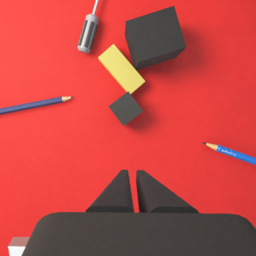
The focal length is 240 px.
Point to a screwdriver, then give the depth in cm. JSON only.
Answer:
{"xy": [89, 28], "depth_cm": 29.7}

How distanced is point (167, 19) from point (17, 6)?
19.7 cm

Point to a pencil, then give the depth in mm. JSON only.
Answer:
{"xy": [23, 106], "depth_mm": 307}

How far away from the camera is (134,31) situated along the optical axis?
0.883 feet

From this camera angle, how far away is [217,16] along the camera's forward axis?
32.0 centimetres

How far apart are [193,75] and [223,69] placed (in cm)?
4.0

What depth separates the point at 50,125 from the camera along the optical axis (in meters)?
0.32

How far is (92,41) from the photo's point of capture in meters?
0.30

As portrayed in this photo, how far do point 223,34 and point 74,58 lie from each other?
0.20m

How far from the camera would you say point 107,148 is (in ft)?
1.06

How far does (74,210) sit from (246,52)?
31.2 centimetres

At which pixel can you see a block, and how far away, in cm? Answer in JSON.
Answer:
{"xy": [125, 108], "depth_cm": 29.0}

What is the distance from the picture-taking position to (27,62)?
0.31 meters

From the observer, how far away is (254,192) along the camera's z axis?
1.093ft

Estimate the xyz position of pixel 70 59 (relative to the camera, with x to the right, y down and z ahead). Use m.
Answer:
(-0.077, -0.090, 0.315)

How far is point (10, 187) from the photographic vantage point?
0.32 m

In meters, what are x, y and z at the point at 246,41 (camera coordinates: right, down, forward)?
(0.154, -0.113, 0.323)
